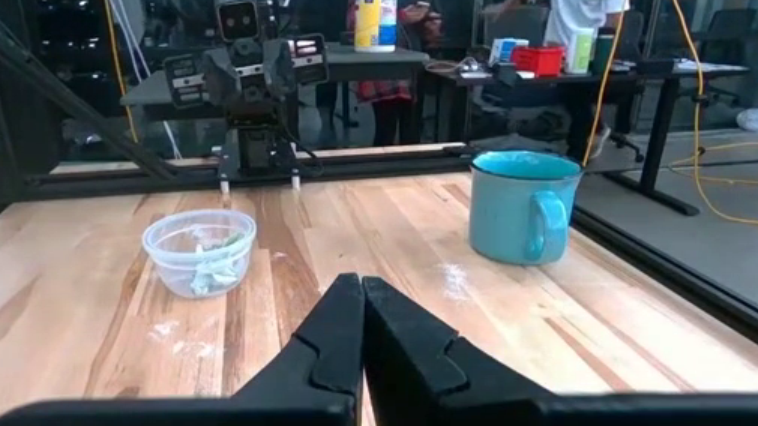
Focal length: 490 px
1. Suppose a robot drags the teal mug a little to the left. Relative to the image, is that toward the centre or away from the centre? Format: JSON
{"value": "toward the centre"}
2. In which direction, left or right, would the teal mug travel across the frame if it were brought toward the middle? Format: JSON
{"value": "left"}
